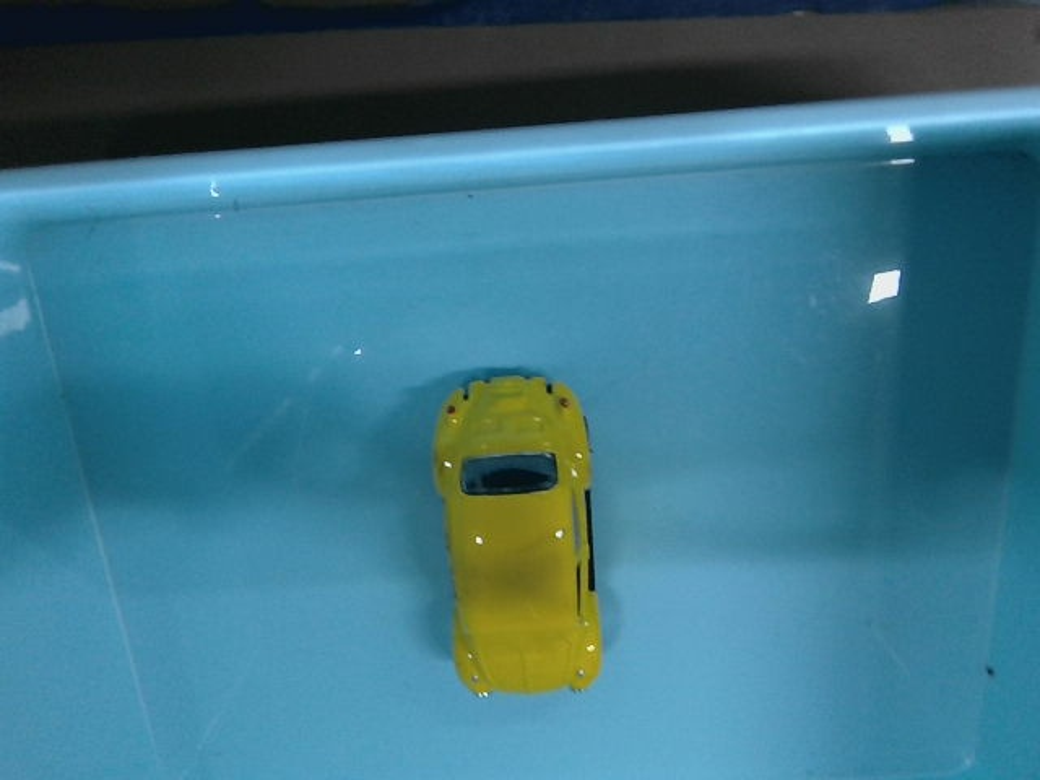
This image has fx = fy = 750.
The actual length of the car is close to 10 centimeters.
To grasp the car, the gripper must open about 5 centimeters.
